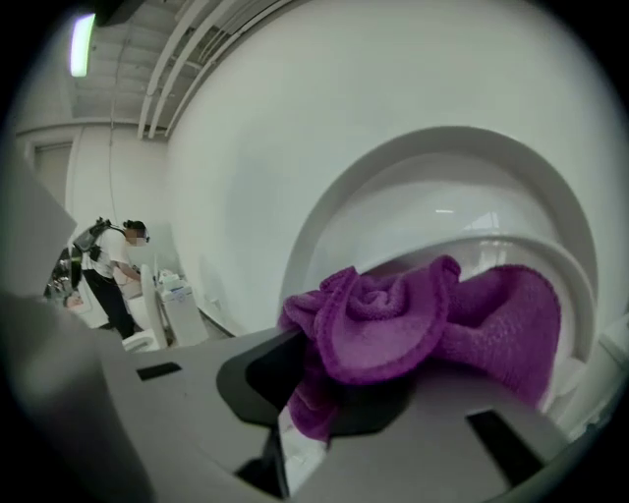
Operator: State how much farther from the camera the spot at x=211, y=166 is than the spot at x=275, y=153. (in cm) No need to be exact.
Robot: 26 cm behind.
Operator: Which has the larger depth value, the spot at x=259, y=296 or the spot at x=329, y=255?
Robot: The spot at x=259, y=296 is deeper.
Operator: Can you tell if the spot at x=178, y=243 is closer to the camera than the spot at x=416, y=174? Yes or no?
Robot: no
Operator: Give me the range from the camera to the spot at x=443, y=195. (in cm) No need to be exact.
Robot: 11 cm or so.
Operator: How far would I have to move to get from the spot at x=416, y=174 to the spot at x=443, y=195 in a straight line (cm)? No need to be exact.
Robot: Best guess: 3 cm.
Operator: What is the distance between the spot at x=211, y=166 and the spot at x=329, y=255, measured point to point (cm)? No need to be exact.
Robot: Just about 112 cm.
